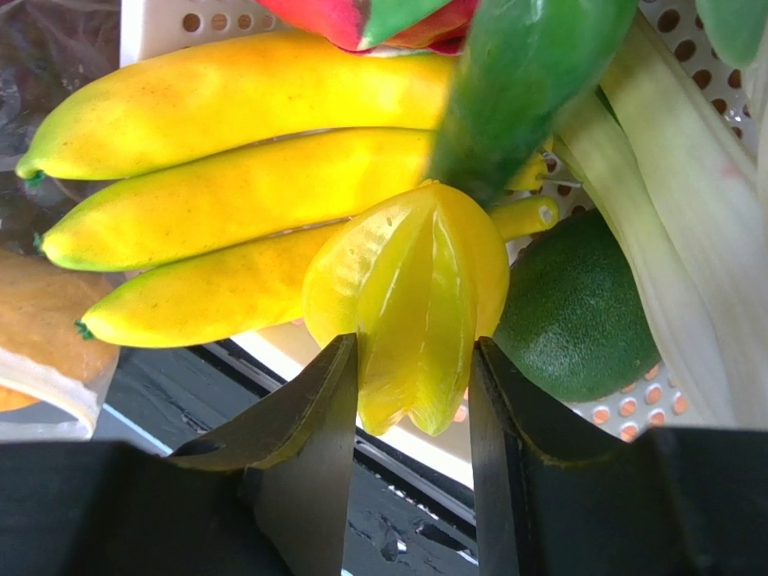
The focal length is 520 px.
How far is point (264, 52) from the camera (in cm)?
17.7
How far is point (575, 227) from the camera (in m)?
0.19
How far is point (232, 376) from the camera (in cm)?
37.5
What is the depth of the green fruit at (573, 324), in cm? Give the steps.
Physical span ≈ 6.4 cm
Endpoints: (531, 243), (609, 393)
Span in pixels = sqrt((609 - 531)^2 + (393 - 243)^2) = 169 px
Distance = focal length * physical span / span in pixels = 520 * 6.4 / 169 = 19.7 cm
